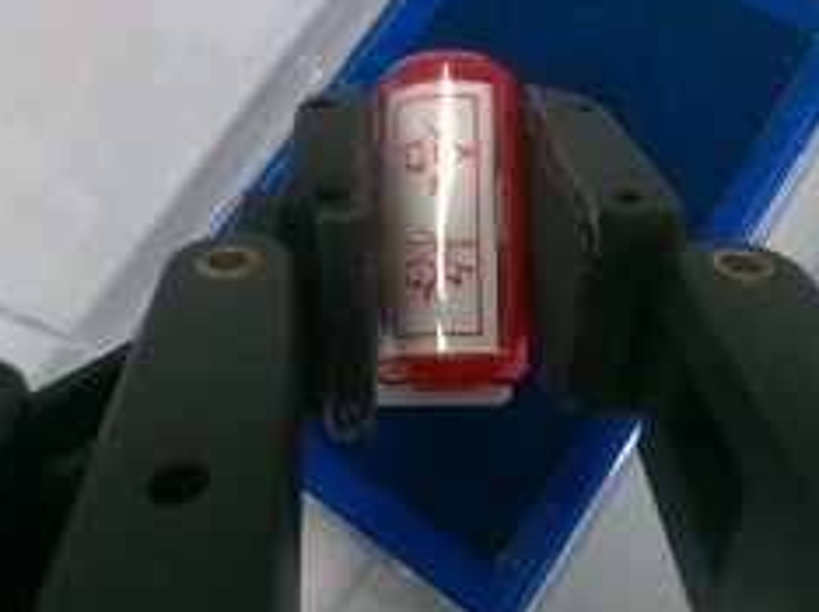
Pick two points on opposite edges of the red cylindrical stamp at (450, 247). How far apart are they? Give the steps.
True span ≈ 4.7 cm
Opposite edges: (448, 53), (453, 389)
Span in pixels = √((453 − 448)² + (389 − 53)²) = 336 px
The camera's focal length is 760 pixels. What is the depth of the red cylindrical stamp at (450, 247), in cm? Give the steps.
Depth = focal length × true span / span in pixels = 760 × 4.7 / 336 = 10.6 cm
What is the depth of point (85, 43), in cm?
17.5
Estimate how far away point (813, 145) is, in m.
0.15
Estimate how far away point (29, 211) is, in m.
0.17
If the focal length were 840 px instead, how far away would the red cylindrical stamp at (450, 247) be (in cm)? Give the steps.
Depth = focal length × true span / span in pixels = 840 × 4.7 / 336 = 11.8 cm
